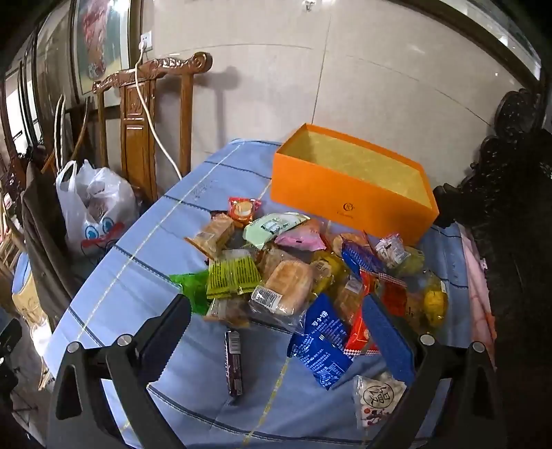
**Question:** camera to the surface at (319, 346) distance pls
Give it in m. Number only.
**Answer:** 0.222

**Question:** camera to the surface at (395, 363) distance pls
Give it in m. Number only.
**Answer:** 0.065

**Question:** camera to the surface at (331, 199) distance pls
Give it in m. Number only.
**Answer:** 0.383

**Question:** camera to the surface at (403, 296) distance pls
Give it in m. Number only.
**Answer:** 0.248

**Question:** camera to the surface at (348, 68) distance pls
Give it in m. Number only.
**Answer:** 0.367

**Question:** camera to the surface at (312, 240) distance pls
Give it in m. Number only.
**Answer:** 0.328

